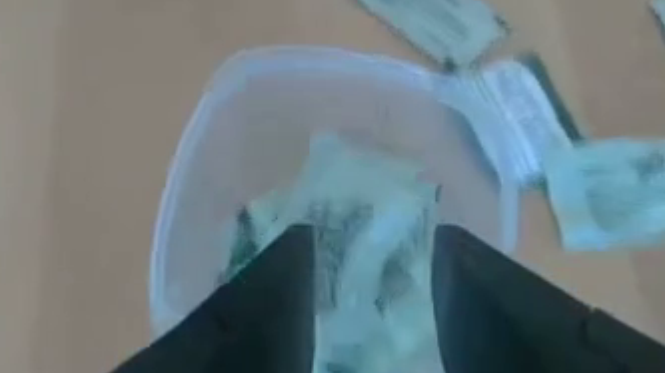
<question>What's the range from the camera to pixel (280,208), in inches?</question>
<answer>Roughly 6.9 in</answer>
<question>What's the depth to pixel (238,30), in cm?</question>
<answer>Roughly 24.0 cm</answer>
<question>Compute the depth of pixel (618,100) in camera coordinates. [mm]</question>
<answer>Roughly 236 mm</answer>
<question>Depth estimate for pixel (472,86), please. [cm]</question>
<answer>Roughly 23.2 cm</answer>
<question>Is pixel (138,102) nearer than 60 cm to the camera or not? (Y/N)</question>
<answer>Y</answer>
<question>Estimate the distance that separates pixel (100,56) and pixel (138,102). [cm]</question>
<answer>Roughly 2.5 cm</answer>
